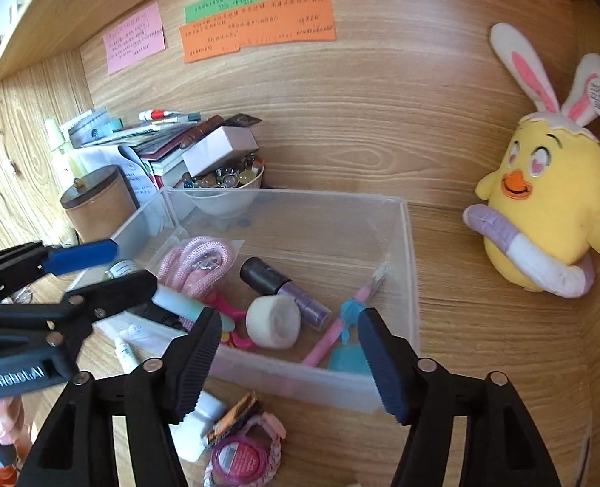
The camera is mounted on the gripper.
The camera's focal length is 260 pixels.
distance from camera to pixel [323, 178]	35.0 centimetres
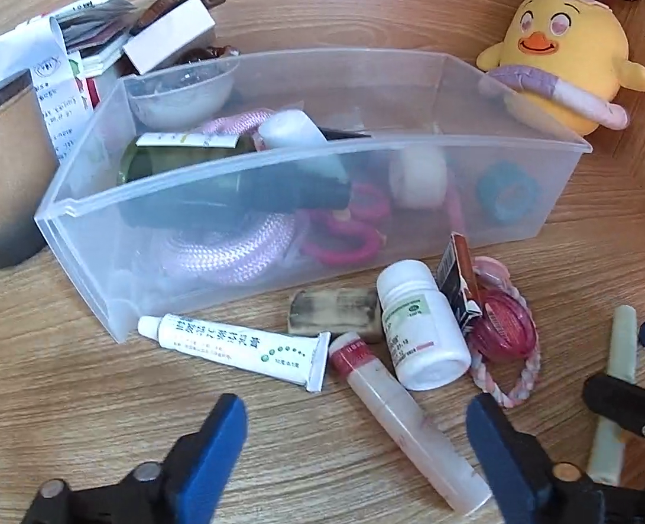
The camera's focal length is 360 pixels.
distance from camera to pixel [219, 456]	8.1 centimetres
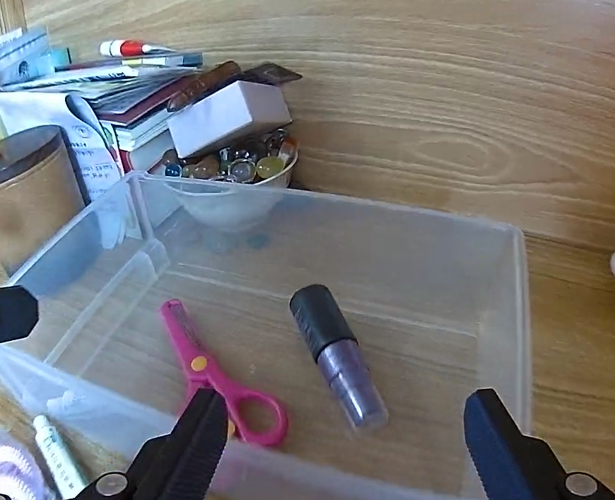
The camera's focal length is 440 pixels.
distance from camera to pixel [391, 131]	33.8 centimetres
